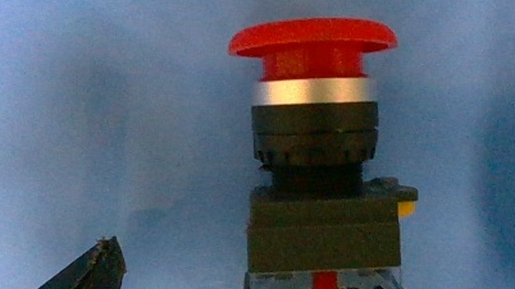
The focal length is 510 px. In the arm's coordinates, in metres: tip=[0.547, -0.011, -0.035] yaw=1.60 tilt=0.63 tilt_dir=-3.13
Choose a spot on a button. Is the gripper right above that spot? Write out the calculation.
Button: at (318, 209)
Where the gripper would land: (317, 243)
Error right in the image ≈ 0.000 m
Error up in the image ≈ 0.007 m
Image right, in the arm's axes = (cos(yaw), sin(yaw)) = (cos(1.60), sin(1.60)) = (-0.029, 1.000)
Image up, in the arm's axes = (-sin(yaw), cos(yaw)) = (-1.000, -0.029)
Move = error right * image right + error up * image up = 0.000 * (-0.029, 1.000) + 0.007 * (-1.000, -0.029) = (-0.007, 0.000) m
Target = tip + move = (0.547, -0.011) + (-0.007, 0.000) = (0.540, -0.011) m
Length of the move = sqrt((-0.007)^2 + 0.000^2) = 0.007 m
Lined up (within 0.02 m)? 0.007 < 0.02, so yes
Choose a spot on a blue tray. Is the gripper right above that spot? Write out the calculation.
Blue tray: at (57, 15)
Where the gripper would land: (317, 243)
Error right in the image ≈ -0.068 m
Error up in the image ≈ 0.057 m
Image right, in the arm's axes = (cos(yaw), sin(yaw)) = (cos(1.60), sin(1.60)) = (-0.029, 1.000)
Image up, in the arm's axes = (-sin(yaw), cos(yaw)) = (-1.000, -0.029)
Move = error right * image right + error up * image up = -0.068 * (-0.029, 1.000) + 0.057 * (-1.000, -0.029) = (-0.055, -0.070) m
Target = tip + move = (0.547, -0.011) + (-0.055, -0.070) = (0.492, -0.081) m
Length of the move = sqrt((-0.055)^2 + (-0.070)^2) = 0.089 m
Lined up (within 0.02 m)? 0.089 >= 0.02, so no
